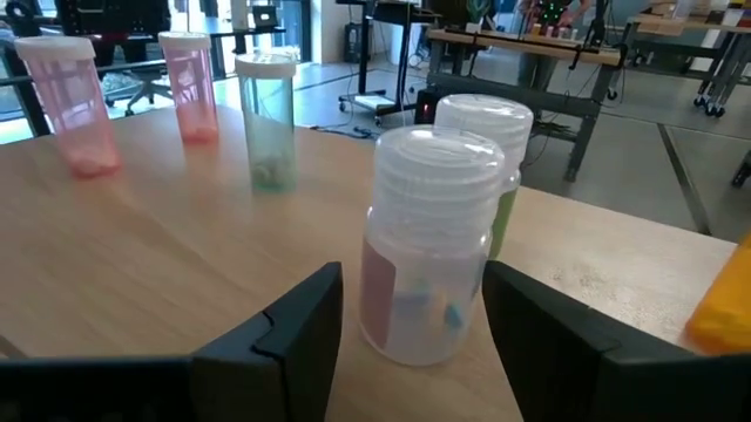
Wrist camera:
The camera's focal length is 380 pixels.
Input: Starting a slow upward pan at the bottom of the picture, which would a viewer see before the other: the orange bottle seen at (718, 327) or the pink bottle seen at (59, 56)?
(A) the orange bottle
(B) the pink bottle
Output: (A) the orange bottle
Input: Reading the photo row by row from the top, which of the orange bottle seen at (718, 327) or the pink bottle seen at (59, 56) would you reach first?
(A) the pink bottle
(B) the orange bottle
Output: (A) the pink bottle
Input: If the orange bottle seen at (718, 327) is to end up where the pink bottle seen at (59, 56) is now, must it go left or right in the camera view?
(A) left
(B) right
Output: (A) left
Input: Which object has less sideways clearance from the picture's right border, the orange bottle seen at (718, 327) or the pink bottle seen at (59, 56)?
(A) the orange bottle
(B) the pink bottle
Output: (A) the orange bottle
